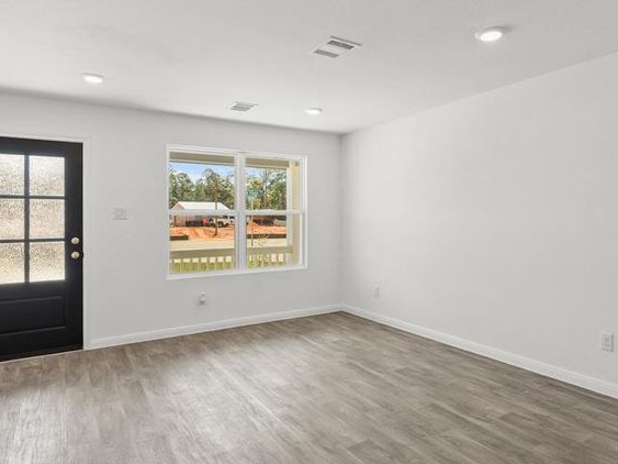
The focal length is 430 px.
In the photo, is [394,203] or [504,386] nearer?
[504,386]

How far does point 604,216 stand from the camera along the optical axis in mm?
3114

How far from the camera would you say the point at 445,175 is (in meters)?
4.45

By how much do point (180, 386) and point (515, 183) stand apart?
3341mm

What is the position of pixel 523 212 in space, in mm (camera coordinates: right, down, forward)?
(1910, -174, 3688)

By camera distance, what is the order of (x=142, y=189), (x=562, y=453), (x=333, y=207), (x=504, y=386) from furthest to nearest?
(x=333, y=207) > (x=142, y=189) > (x=504, y=386) > (x=562, y=453)

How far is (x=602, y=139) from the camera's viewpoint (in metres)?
3.11

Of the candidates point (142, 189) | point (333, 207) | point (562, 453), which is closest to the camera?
point (562, 453)

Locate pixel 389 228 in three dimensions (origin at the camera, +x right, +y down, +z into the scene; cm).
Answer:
(101, -5, 526)

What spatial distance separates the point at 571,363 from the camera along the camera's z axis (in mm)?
3342

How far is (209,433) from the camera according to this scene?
271cm

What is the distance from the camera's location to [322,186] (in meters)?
5.94

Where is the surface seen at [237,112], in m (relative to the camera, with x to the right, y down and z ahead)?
(-0.79, -1.34, 4.82)

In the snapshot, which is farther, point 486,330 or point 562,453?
point 486,330

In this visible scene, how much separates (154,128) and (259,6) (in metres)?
2.80

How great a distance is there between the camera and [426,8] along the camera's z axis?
2.38m

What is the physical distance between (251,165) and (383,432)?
3.85 m

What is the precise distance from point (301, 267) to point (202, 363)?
2.11 m

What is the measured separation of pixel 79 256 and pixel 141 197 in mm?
850

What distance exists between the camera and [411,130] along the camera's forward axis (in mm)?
4876

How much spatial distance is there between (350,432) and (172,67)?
296 cm

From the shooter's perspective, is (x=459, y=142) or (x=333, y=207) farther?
(x=333, y=207)

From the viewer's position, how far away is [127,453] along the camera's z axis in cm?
251
